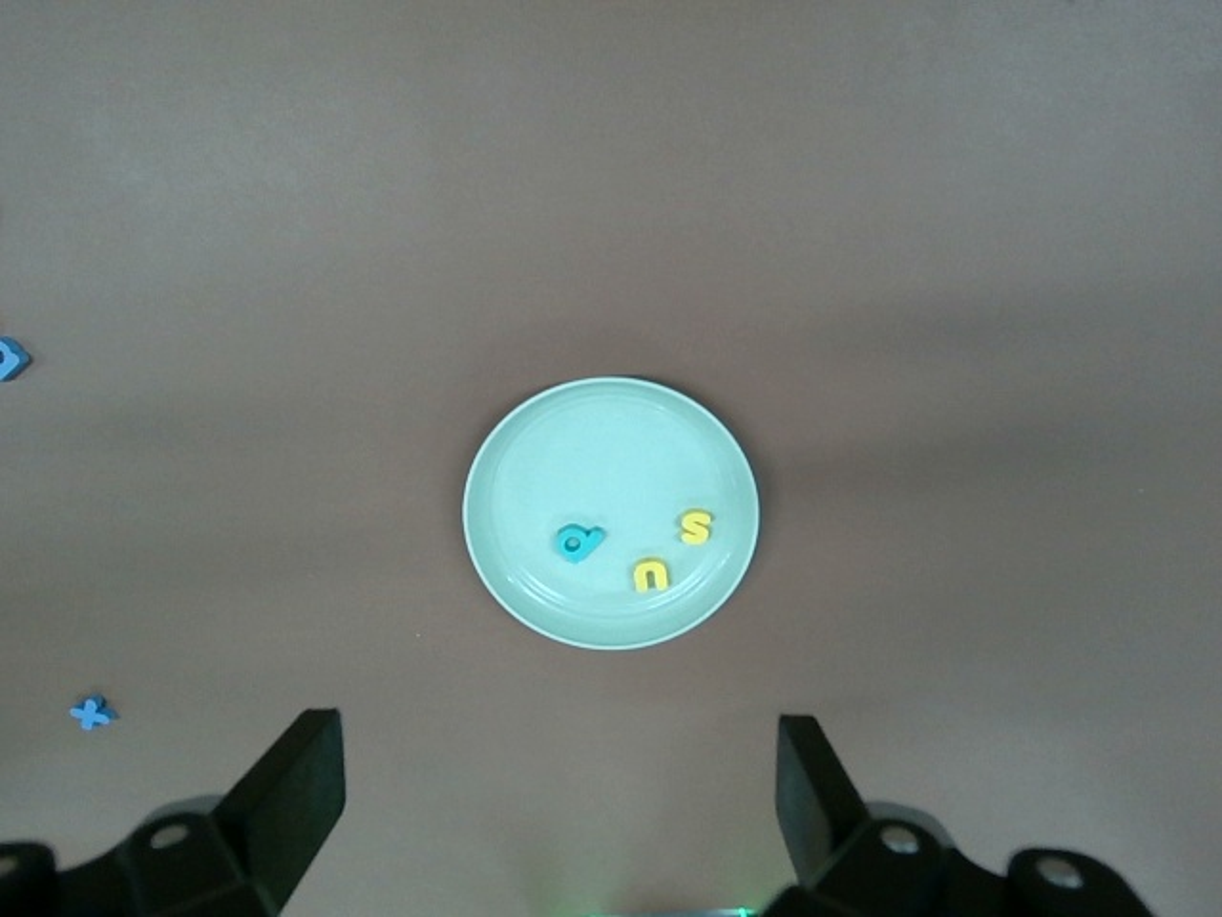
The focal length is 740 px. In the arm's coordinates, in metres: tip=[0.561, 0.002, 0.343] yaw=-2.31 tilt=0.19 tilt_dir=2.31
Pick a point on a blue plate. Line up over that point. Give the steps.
Blue plate: at (613, 497)
Where the gripper would land: (601, 399)
Error right in the picture ≈ 0.007 m
Error up in the picture ≈ -0.071 m
Picture right, in the arm's axes = (cos(yaw), sin(yaw)) = (cos(-2.31), sin(-2.31)) = (-0.674, -0.739)
Picture up, in the arm's axes = (-sin(yaw), cos(yaw)) = (0.739, -0.674)
Move = error right · picture right + error up · picture up = 0.007 · (-0.674, -0.739) + (-0.071) · (0.739, -0.674) = (-0.057, 0.043) m
New position = tip + move = (0.561, 0.002) + (-0.057, 0.043) = (0.504, 0.045) m
Distance to move = √((-0.057)² + 0.043²) = 0.071 m
Already lined up (within 0.02 m)? 0.071 ≥ 0.02, so no
